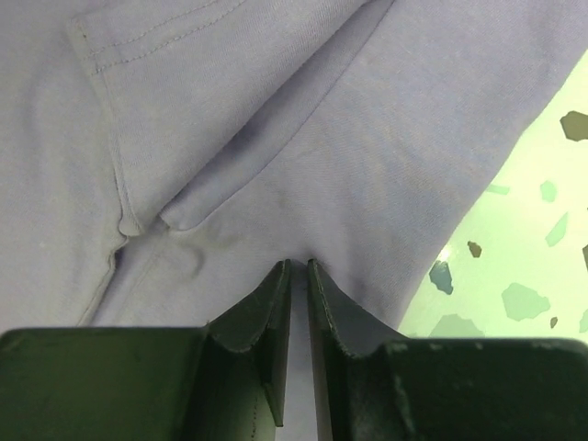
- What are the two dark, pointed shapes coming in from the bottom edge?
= They are the fingers of the gripper.
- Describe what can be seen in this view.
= A greyish-purple piece of fabric with stitched seams and folds fills most of the view. It lies on a pale, greenish speckled surface that shows at the right. Two dark gripper fingers reach in from the bottom edge.
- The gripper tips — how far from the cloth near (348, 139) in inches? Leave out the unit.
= 2.2
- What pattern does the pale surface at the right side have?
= Scattered irregular grey and brown speckles
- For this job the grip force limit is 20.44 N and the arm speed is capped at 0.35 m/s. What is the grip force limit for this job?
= The grip force limit is 20.44 N.
